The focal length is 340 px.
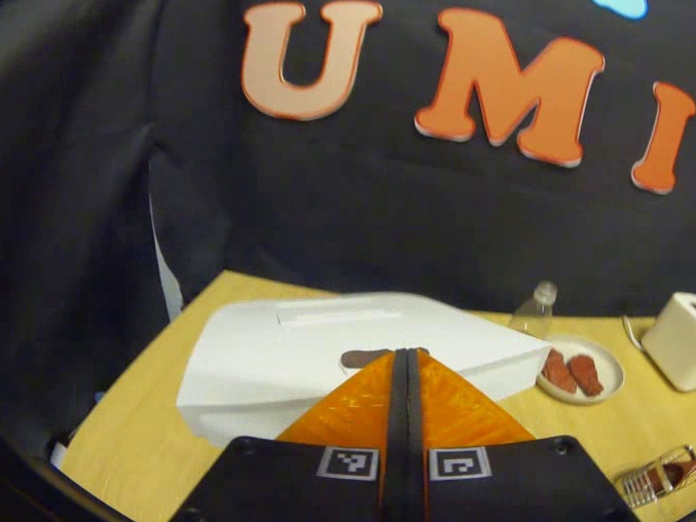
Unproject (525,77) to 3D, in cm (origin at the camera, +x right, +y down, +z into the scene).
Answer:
(31.0, -36.9, 43.6)

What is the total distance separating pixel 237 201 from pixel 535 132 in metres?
0.679

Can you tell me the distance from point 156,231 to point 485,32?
100.4 cm

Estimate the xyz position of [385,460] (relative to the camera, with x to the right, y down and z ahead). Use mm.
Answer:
(7, 65, 77)

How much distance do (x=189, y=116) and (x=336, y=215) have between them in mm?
479

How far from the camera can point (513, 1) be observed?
36.3 cm

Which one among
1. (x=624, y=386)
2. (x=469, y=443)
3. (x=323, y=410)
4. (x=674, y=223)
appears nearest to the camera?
(x=469, y=443)

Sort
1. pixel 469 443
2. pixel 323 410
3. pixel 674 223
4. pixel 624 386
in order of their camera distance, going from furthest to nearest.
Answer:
pixel 674 223, pixel 624 386, pixel 323 410, pixel 469 443

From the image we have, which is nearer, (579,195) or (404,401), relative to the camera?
(404,401)

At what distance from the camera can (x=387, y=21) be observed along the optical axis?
460mm

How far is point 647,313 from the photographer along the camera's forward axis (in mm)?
580

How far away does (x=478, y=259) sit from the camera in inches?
25.21

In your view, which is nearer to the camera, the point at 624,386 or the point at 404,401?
the point at 404,401

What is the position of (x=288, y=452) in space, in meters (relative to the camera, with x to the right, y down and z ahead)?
(-0.019, 0.060, 0.076)

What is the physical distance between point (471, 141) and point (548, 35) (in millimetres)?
295

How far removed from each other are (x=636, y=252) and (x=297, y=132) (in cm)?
80.7

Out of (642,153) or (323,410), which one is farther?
(642,153)

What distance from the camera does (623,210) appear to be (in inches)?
19.29

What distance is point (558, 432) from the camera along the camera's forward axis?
0.337m

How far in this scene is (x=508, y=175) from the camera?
1.768 feet

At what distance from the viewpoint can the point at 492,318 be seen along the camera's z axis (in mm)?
645

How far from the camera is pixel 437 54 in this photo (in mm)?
468

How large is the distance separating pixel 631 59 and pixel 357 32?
1.850 ft
